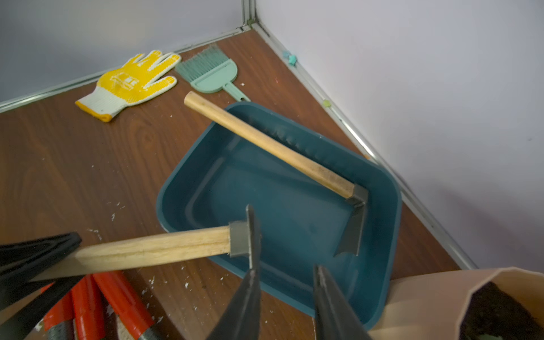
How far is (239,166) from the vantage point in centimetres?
39.5

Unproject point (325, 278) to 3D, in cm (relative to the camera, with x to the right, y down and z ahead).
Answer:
(1.9, 4.3, 8.2)

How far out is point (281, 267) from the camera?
33.0cm

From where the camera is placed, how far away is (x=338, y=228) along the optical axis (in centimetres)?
36.8

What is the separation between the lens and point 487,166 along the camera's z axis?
0.283 m

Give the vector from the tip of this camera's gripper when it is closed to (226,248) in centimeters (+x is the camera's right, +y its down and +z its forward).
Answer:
(-5.8, 2.0, 9.1)

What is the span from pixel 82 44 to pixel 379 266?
71.3cm

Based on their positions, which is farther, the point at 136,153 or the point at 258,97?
the point at 258,97

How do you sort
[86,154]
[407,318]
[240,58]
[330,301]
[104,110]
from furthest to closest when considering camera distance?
[240,58] > [104,110] > [86,154] > [407,318] > [330,301]

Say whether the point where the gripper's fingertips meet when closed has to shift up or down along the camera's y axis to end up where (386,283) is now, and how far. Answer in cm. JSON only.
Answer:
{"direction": "down", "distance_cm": 9.8}

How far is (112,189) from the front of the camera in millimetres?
343

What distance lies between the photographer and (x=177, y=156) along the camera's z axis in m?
0.390

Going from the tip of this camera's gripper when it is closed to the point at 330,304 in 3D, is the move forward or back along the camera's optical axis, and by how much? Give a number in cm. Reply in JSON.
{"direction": "back", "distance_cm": 2.5}

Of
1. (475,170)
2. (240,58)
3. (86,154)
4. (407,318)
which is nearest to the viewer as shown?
(407,318)

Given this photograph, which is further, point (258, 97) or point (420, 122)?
point (258, 97)

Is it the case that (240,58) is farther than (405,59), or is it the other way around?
(240,58)

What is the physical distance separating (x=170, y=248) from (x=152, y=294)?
0.181 m

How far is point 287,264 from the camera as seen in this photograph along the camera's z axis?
333 millimetres

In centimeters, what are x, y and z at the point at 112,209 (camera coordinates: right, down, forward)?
(-29.3, 6.1, 33.0)

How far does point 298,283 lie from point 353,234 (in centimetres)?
12.2

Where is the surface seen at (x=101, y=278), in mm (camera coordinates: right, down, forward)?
(-262, 145, 276)

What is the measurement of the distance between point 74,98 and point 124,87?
99mm

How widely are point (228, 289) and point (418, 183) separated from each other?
0.410m

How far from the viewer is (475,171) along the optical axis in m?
0.300

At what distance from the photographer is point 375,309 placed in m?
0.257

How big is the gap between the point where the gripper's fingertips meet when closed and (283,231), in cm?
26.6

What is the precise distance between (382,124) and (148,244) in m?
0.430
